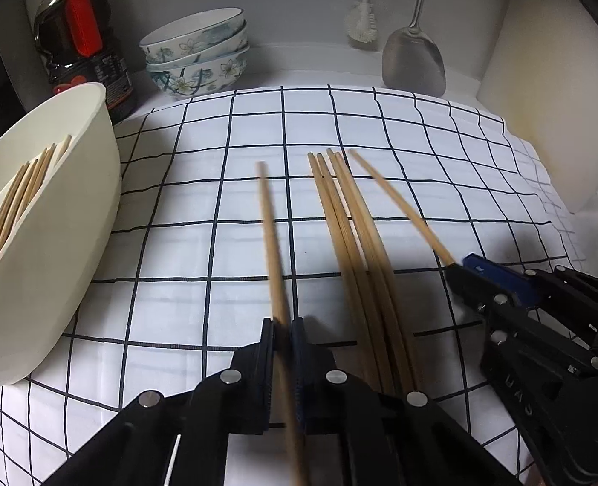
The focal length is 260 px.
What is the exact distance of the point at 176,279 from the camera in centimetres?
13.7

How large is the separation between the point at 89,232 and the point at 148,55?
0.201m

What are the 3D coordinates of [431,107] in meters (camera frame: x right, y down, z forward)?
(0.147, -0.151, 0.235)

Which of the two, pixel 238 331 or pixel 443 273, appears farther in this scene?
pixel 443 273

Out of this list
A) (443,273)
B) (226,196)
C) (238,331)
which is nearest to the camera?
(238,331)

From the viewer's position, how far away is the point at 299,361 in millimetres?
86

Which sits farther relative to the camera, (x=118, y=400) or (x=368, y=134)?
(x=368, y=134)

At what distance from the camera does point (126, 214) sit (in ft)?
0.528

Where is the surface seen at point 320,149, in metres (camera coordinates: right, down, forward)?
(0.018, -0.076, 0.203)

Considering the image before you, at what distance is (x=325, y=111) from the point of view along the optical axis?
22.1 cm

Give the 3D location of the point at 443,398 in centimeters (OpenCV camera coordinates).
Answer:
(8.0, 8.1, 10.7)

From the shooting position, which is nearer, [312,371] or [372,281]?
[312,371]

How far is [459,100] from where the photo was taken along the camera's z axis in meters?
0.325

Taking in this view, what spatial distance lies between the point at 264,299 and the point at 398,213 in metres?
0.108

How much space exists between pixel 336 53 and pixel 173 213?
31.7cm

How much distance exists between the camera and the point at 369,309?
0.130m

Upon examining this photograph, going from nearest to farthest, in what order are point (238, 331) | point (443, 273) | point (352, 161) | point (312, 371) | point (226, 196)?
point (312, 371) < point (238, 331) < point (443, 273) < point (226, 196) < point (352, 161)

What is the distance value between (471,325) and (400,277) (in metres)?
0.058

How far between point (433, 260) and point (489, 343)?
8.1 centimetres

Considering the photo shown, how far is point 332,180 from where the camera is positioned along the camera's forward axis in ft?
0.592

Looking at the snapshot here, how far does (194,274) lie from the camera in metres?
0.140

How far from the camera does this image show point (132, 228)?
0.154 meters

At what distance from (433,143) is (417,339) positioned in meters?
0.192
